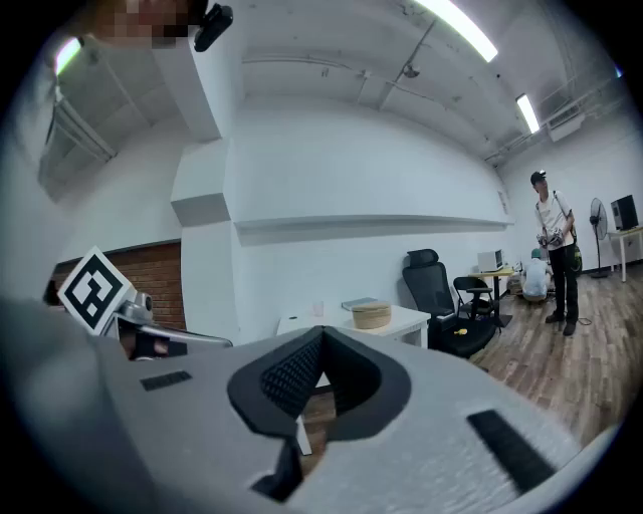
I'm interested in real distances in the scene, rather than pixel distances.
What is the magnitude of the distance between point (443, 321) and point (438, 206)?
128.2 cm

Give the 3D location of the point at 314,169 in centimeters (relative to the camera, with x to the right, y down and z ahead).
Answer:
(-7.2, -71.6, 120.1)

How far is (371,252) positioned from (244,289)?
112.7 centimetres

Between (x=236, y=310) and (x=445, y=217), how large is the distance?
2.304 metres

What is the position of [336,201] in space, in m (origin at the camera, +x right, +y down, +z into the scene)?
(0.103, -0.417, 1.189)

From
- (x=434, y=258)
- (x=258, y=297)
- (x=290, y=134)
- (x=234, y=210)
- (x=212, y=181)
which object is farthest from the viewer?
(x=434, y=258)

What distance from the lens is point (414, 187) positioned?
1.452 meters

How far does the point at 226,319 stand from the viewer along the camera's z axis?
85.3 cm

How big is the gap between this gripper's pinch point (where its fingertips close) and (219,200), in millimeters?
1085

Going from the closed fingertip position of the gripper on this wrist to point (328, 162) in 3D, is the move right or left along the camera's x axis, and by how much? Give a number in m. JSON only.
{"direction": "right", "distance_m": 0.049}

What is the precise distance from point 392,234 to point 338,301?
860 mm

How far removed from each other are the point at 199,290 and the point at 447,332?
1.896 m

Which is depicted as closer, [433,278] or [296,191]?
[296,191]

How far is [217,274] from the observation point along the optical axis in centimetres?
88.9

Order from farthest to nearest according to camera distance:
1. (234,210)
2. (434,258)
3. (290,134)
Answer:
(434,258) → (290,134) → (234,210)

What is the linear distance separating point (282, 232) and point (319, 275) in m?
0.469

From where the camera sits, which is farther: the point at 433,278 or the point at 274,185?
the point at 433,278

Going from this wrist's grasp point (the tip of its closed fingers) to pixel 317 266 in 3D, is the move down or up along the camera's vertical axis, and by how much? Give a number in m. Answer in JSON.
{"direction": "down", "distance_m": 0.062}

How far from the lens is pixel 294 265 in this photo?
1.196m

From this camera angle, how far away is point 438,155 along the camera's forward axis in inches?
69.22

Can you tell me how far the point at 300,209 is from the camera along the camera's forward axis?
1113mm

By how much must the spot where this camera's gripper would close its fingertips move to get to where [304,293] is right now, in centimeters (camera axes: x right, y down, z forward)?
(-13.9, 27.5, 106.9)

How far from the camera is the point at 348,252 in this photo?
1313 millimetres

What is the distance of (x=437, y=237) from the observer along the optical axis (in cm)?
161.2

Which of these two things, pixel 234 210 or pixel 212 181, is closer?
pixel 212 181

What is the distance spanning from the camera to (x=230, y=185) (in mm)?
954

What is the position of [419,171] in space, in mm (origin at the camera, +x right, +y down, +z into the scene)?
(1175, -997, 1539)
